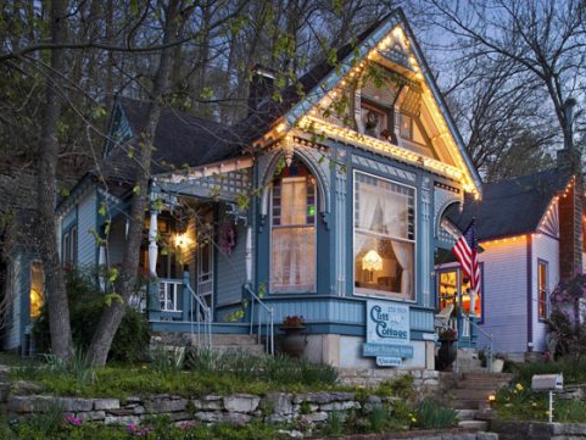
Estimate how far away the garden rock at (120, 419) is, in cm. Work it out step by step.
Endpoints: (103, 420), (141, 420)
Actual size: about 38.2 cm
Apparent size = 141 - 103 = 38 px
Focal length: about 740 px
Depth = focal length * actual size / apparent size = 740 * 38.2 / 38 = 743.9 cm
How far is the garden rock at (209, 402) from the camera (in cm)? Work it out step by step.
Endpoints: (193, 404), (222, 402)
Actual size: about 32.4 cm
Apparent size = sqrt((222 - 193)^2 + (404 - 402)^2) = 29 px
Depth = focal length * actual size / apparent size = 740 * 32.4 / 29 = 826.8 cm
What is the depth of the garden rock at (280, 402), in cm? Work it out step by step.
Endpoints: (264, 398), (292, 398)
Actual size: about 32.7 cm
Apparent size = 292 - 264 = 28 px
Depth = focal length * actual size / apparent size = 740 * 32.7 / 28 = 864.2 cm
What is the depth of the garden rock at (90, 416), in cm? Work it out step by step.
Endpoints: (76, 416), (105, 416)
Actual size: about 28.1 cm
Apparent size = 105 - 76 = 29 px
Depth = focal length * actual size / apparent size = 740 * 28.1 / 29 = 717.0 cm
